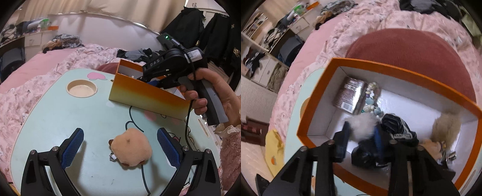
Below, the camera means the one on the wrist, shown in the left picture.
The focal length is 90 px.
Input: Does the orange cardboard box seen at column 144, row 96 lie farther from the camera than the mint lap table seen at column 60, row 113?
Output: yep
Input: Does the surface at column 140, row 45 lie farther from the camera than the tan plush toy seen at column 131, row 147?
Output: yep
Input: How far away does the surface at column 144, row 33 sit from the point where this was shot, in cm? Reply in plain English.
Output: The surface at column 144, row 33 is at a depth of 106.9 cm.
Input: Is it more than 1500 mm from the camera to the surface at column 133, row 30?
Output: nope
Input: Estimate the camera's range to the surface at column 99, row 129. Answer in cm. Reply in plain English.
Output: The distance from the camera to the surface at column 99, row 129 is 14.6 cm.
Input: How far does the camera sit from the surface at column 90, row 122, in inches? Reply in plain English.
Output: In this image, the depth of the surface at column 90, row 122 is roughly 5.9 in.
